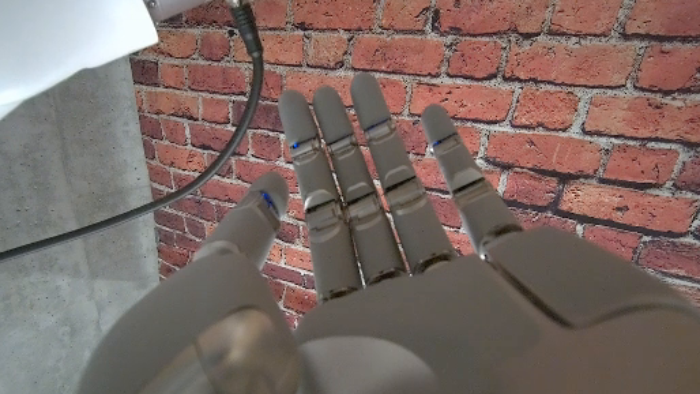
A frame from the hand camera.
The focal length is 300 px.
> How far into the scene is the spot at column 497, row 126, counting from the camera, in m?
Roughly 0.574 m.
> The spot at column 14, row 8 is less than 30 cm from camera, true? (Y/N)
Y
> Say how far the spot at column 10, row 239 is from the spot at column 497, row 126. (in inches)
It comes to 45.5 in.
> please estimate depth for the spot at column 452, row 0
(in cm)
Maybe 55.0 cm.
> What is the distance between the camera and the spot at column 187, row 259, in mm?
Depth: 999 mm.
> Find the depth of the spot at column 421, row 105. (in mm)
607 mm from the camera.
